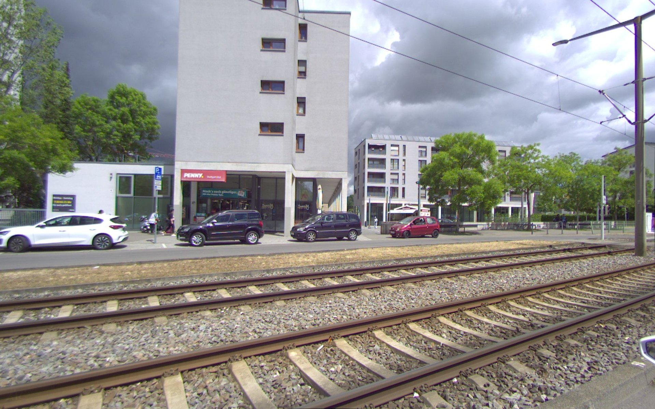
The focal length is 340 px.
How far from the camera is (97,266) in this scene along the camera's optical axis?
8661 mm

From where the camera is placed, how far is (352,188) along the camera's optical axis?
257 ft

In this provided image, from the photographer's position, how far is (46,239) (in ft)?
43.2

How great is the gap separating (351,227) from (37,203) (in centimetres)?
2910

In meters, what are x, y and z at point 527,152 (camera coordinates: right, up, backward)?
(18.49, 4.92, -31.48)

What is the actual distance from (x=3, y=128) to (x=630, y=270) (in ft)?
70.8

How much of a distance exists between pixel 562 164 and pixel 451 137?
53.6 ft

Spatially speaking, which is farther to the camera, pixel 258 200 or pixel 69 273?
pixel 258 200

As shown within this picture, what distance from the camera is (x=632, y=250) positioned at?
1403 cm

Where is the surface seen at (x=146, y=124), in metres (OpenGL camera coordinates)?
(-24.36, 10.48, -44.64)

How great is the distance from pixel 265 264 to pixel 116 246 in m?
9.01

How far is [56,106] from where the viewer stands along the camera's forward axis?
1145 inches

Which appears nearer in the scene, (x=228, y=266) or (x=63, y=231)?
(x=228, y=266)

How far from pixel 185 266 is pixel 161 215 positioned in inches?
553

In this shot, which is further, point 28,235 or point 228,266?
point 28,235

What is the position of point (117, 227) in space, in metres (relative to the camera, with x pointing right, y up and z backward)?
(-9.07, -0.84, -14.33)

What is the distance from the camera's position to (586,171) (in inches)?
1364

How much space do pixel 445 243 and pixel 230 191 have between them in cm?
1629

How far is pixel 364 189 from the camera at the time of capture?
222 feet

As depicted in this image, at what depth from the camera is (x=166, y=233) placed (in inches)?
828

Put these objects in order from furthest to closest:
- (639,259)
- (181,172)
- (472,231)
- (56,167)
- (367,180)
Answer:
(367,180), (472,231), (181,172), (56,167), (639,259)

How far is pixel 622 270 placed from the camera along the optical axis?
9897 mm

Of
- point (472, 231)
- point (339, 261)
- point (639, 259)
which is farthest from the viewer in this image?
point (472, 231)
